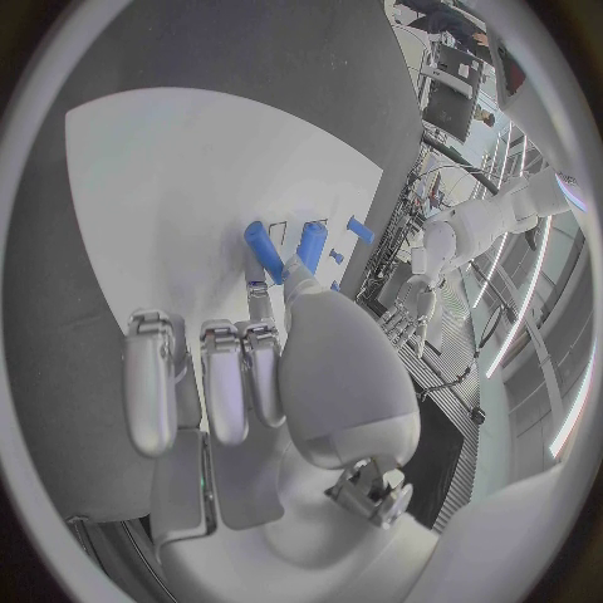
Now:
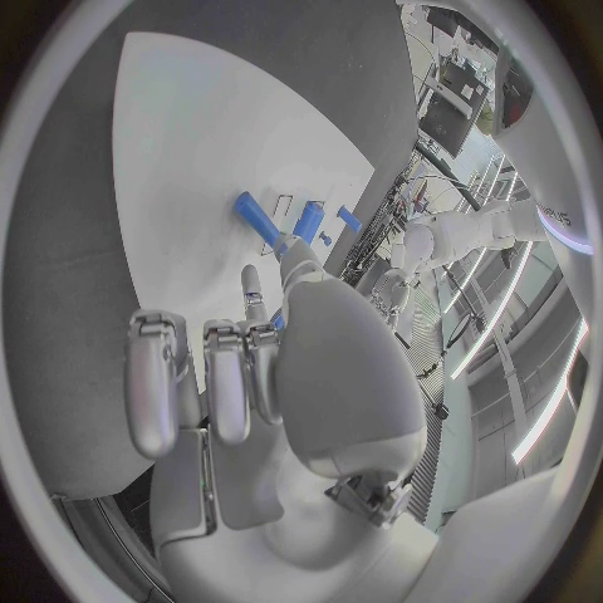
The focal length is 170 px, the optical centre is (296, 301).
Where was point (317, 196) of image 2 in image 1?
[318, 215]
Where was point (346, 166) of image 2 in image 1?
[348, 174]
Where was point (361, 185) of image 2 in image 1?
[369, 191]
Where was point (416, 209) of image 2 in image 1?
[432, 204]
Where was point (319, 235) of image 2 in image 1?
[329, 254]
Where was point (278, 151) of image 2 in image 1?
[260, 175]
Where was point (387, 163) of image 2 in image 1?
[395, 163]
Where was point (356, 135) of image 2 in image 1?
[354, 138]
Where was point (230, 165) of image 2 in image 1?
[205, 204]
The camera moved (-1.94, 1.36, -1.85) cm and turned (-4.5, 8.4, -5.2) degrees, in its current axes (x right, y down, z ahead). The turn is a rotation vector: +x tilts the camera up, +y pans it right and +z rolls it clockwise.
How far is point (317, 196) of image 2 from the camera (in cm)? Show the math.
Match in image 1: (318, 215)
Lens distortion: too large to triangulate
Depth: about 20.0 cm
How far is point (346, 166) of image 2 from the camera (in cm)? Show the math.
Match in image 1: (348, 174)
Lens distortion: too large to triangulate
Depth: about 20.6 cm
